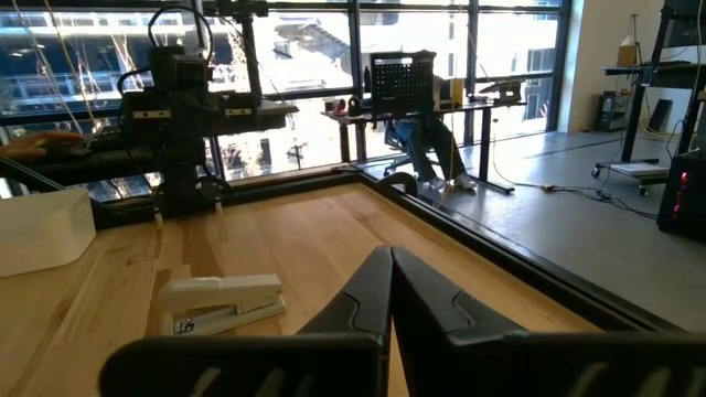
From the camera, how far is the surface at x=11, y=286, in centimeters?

47.4 centimeters

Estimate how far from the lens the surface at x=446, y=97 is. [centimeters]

282.2 centimeters

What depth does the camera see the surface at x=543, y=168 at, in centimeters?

363.9 centimeters

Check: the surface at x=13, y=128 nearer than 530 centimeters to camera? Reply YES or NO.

YES

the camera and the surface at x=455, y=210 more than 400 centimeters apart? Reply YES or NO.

NO

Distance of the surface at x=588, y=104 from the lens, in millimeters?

4838 millimeters

